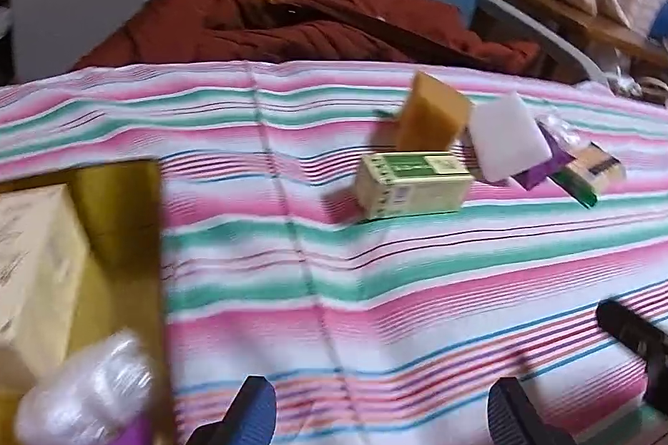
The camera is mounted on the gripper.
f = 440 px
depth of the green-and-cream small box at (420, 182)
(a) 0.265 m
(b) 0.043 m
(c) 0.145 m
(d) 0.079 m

(a)

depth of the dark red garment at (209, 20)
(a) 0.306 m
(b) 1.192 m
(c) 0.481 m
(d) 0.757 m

(c)

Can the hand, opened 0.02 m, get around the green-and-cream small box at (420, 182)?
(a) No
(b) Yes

(a)

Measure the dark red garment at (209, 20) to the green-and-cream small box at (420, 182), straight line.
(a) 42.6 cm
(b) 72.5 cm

(a)

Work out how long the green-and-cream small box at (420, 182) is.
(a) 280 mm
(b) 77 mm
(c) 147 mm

(b)

